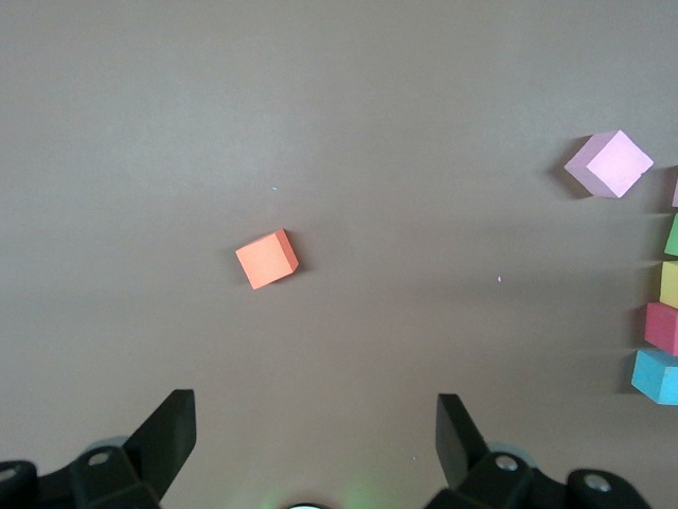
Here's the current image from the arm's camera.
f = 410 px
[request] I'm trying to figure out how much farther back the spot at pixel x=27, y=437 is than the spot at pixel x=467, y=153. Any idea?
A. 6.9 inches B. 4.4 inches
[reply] B. 4.4 inches
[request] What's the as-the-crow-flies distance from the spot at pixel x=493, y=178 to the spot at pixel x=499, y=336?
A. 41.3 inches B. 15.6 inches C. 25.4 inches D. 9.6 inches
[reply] D. 9.6 inches
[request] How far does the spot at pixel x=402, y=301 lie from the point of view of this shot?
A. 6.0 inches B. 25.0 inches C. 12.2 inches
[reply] B. 25.0 inches
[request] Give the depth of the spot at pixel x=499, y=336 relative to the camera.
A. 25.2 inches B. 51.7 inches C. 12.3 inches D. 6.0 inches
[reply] A. 25.2 inches
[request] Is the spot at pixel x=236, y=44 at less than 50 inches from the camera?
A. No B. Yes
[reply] B. Yes
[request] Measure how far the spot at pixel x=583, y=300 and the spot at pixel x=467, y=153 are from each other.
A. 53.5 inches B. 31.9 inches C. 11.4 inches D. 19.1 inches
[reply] C. 11.4 inches
